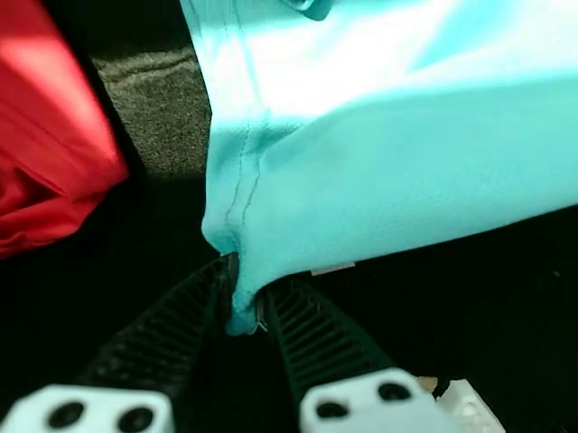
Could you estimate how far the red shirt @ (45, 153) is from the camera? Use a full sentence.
The camera is separated from the red shirt @ (45, 153) by 0.181 m.
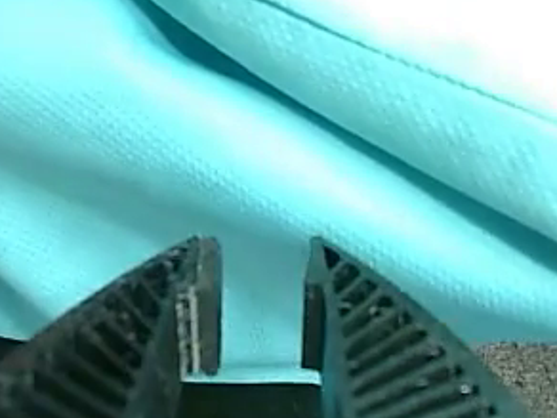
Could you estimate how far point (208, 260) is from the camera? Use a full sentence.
The camera is separated from point (208, 260) by 0.132 m.
